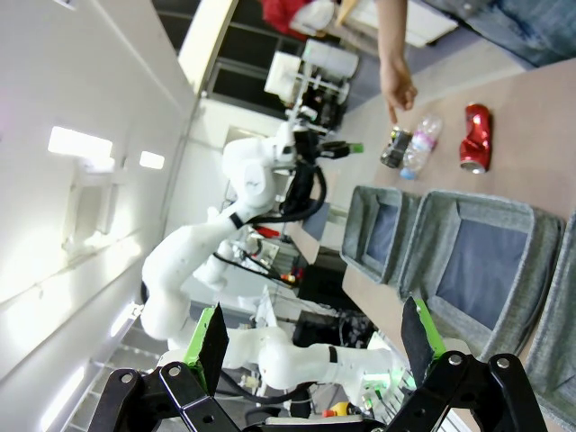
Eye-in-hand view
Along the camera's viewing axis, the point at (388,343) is 0.95 m out.
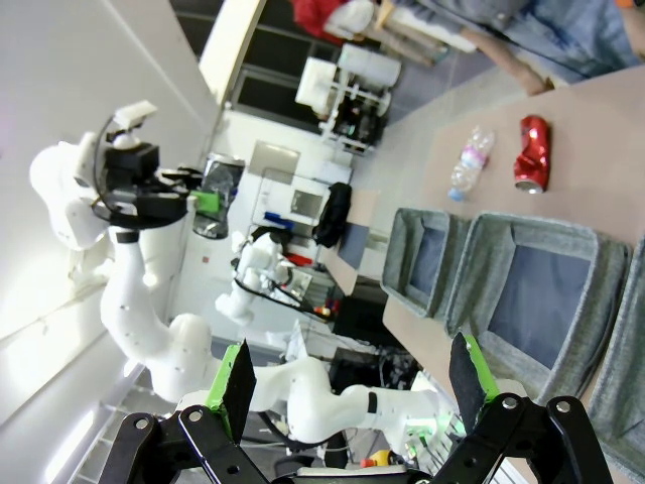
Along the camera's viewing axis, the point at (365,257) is 2.19 m out.
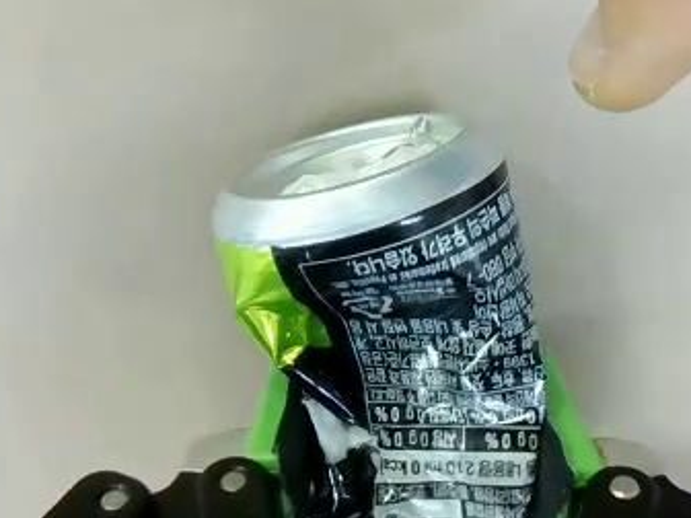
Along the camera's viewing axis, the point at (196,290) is 0.17 m out.
